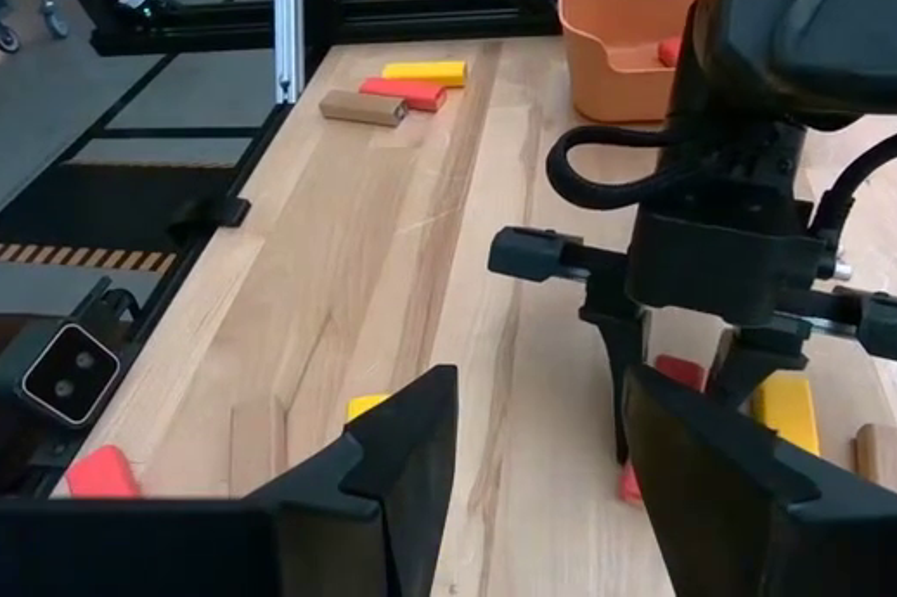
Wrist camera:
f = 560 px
If some code reports x(the red block at pixel (423, 94)) < x(the yellow block at pixel (785, 414)) for this photo, which way across the image, left or right, does its x-axis run?
A: right
B: left
A: right
If y grows downward from the top of the photo, does the red block at pixel (423, 94) have a smaller y than the yellow block at pixel (785, 414)?
A: no
B: yes
B: yes
If a radar at the camera scanned the scene, which of the yellow block at pixel (785, 414) or the red block at pixel (423, 94) would give the shorter echo delay?
A: the yellow block
B: the red block
A: the yellow block
Should I tell a person facing the camera to turn to their right from the red block at pixel (423, 94) to find the yellow block at pixel (785, 414)?
A: no
B: yes
A: no
Measuring in pixels up from the bottom edge of the photo, is the red block at pixel (423, 94) at a greater height than the yellow block at pixel (785, 414)?
A: no
B: yes
B: yes
